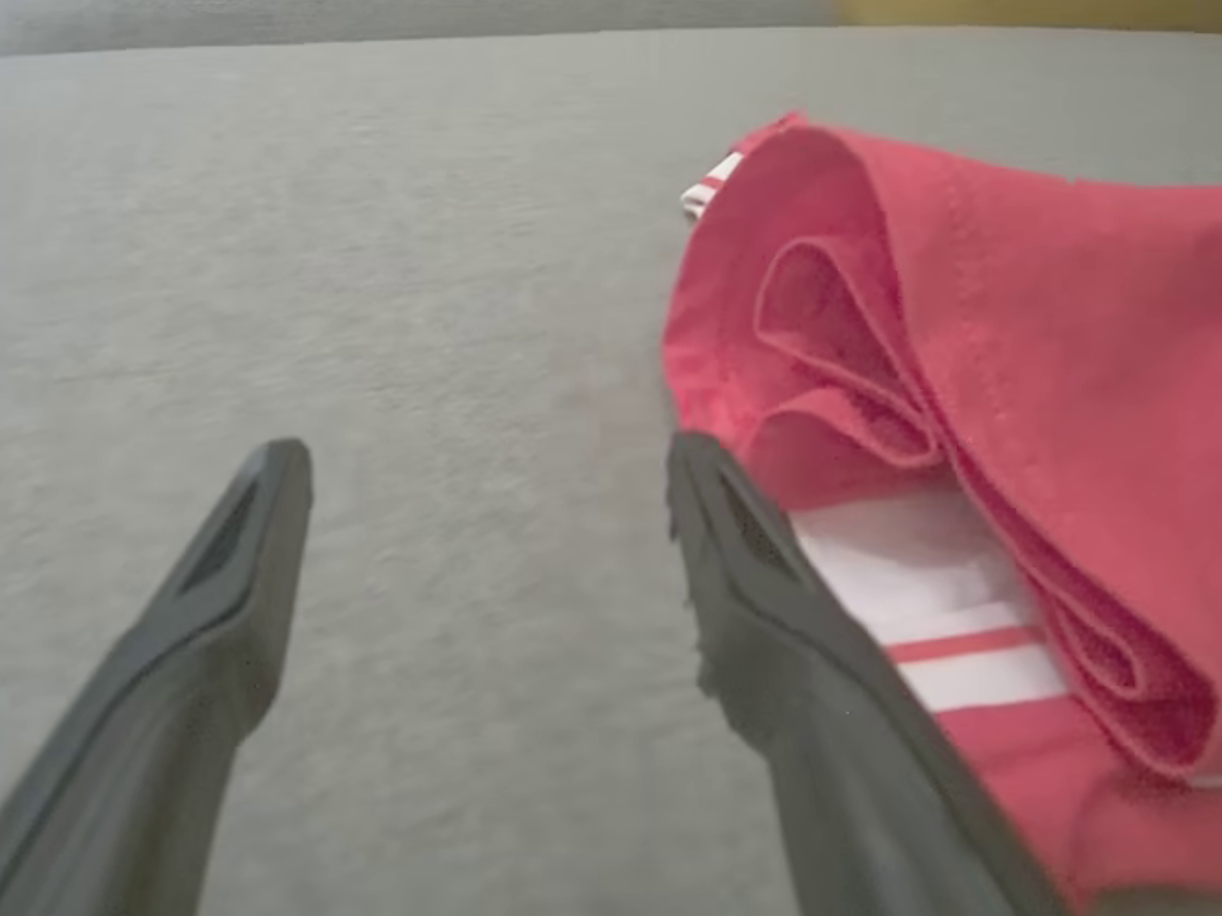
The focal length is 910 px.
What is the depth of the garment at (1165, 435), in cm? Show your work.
Physical size: about 11.5 cm
Edges: (1165, 186), (1165, 887)
Size in the image = 887 - 186 = 701 px
Distance = focal length * physical size / size in the image = 910 * 11.5 / 701 = 14.9 cm
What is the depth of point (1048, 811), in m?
0.125
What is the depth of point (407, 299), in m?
0.213
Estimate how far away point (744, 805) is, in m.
0.136
